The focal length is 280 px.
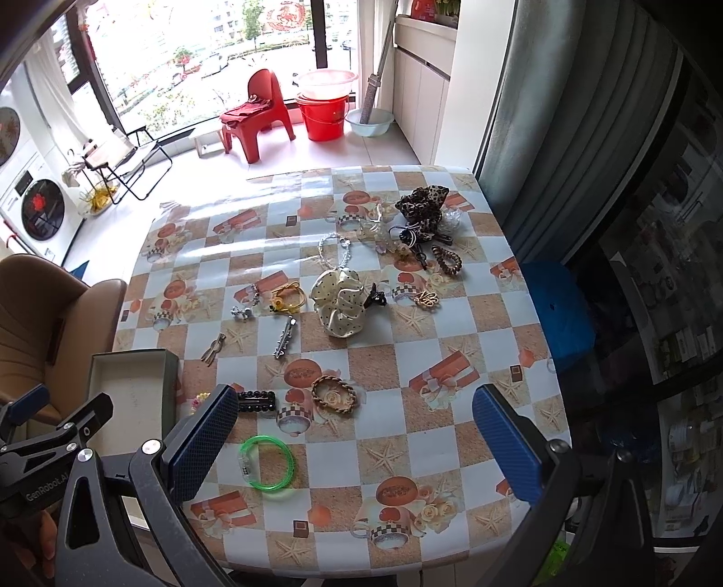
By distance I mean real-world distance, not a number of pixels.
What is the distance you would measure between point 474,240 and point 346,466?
1.434 ft

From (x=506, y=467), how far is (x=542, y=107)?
0.541 m

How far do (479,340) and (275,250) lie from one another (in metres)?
0.372

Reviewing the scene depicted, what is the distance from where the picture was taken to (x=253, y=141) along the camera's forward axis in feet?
4.657

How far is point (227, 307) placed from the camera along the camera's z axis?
425 millimetres

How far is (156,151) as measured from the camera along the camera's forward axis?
4.760 ft

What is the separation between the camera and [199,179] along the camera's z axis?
150.3 centimetres

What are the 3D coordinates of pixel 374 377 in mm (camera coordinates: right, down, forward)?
(27, 93, 372)

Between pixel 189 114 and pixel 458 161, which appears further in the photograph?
pixel 189 114

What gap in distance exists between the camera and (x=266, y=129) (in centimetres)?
173.7

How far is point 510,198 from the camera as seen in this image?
507 mm

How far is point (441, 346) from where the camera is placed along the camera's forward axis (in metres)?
0.389

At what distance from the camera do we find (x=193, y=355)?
387 millimetres

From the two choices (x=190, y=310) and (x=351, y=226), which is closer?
(x=190, y=310)

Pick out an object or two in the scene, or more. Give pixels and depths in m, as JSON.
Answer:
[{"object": "leopard scrunchie", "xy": [423, 203], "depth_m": 0.463}]

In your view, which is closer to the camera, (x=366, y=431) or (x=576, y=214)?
(x=366, y=431)

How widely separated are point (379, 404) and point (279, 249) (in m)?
0.311

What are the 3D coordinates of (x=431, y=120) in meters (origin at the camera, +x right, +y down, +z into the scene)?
(0.357, -0.867, 1.032)
